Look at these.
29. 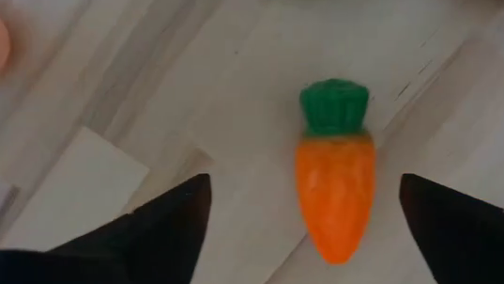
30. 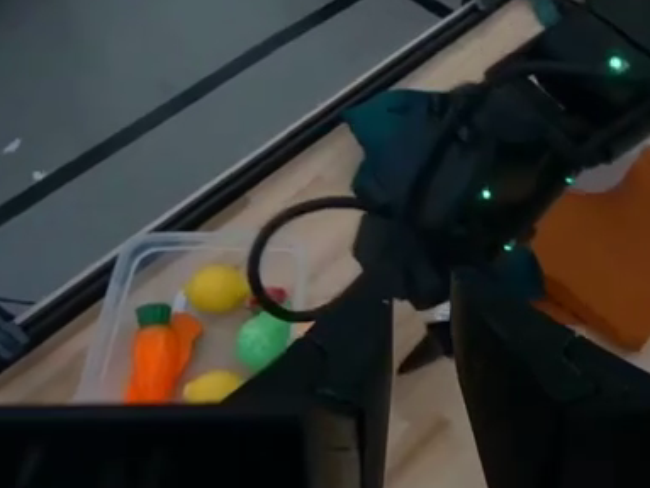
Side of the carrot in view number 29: right.
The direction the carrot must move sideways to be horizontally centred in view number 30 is right.
